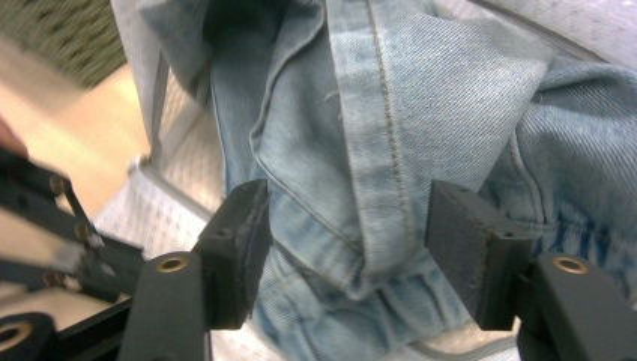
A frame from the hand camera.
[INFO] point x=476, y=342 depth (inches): 6
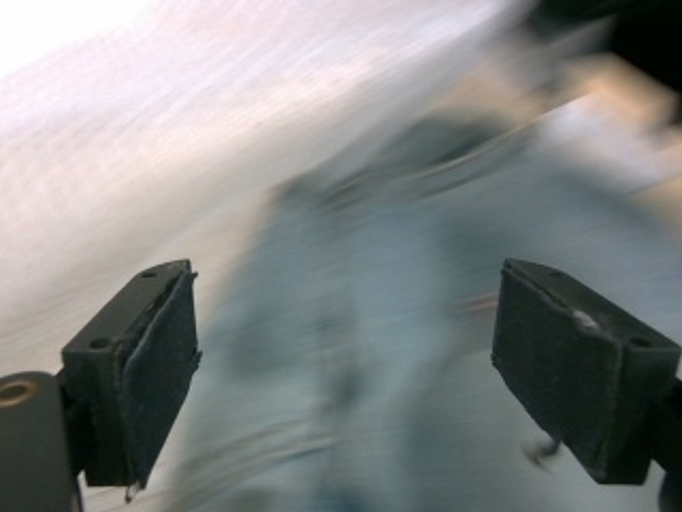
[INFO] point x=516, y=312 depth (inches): 4
